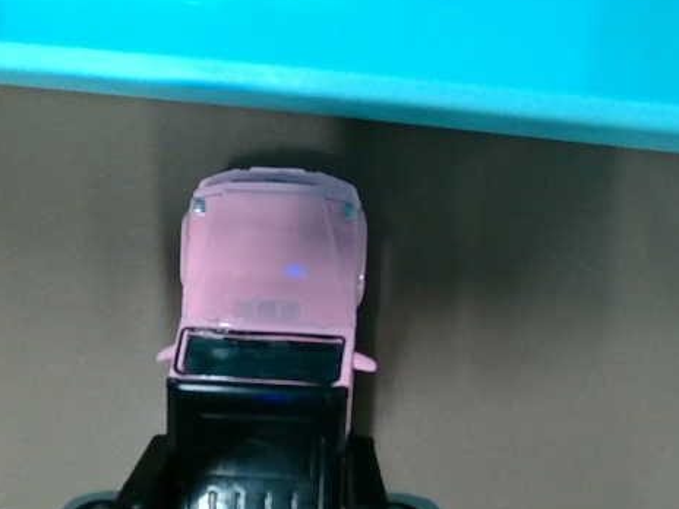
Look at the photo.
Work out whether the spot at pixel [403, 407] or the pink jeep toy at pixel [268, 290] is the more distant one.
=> the spot at pixel [403, 407]
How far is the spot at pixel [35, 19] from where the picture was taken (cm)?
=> 17.5 cm
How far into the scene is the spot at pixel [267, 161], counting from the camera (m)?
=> 0.181 m
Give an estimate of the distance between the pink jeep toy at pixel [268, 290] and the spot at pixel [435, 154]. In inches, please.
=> 2.9 in
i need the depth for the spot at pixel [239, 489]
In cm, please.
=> 13.5 cm
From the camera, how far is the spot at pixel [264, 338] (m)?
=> 0.141 m
